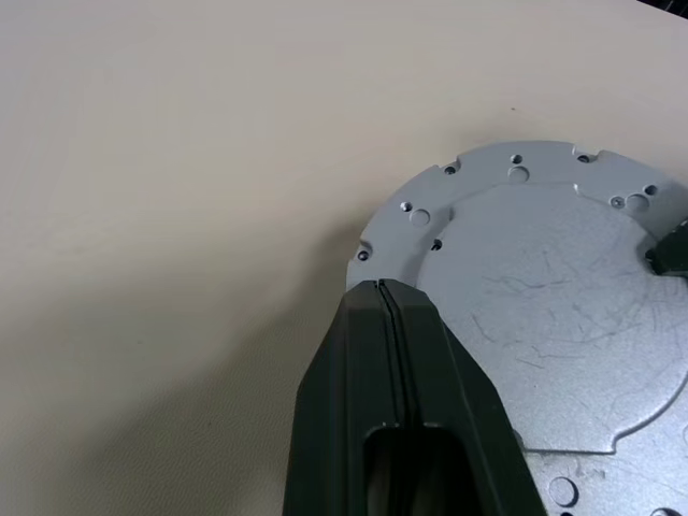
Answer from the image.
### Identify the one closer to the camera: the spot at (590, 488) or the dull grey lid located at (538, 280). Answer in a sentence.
The spot at (590, 488) is the nearer one.

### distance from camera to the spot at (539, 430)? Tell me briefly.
Around 8.1cm.

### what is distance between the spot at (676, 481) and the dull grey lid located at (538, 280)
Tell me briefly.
~4.4cm

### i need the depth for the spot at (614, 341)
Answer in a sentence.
That's 8.9cm.

